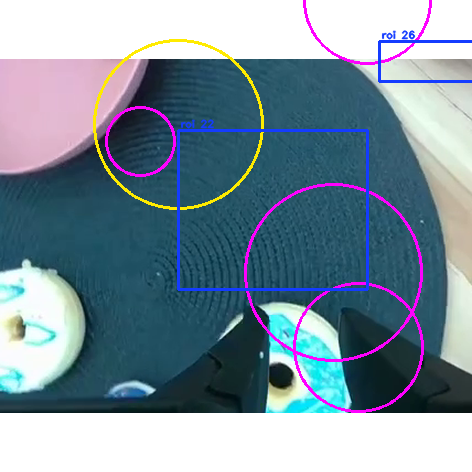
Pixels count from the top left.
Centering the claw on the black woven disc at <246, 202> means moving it 2.6 cm to the left and 0.8 cm up.
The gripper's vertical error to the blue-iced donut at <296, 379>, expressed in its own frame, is 7.5 cm down.
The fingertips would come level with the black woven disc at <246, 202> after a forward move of 13.9 cm.
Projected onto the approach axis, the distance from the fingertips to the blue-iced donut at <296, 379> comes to 6.6 cm.
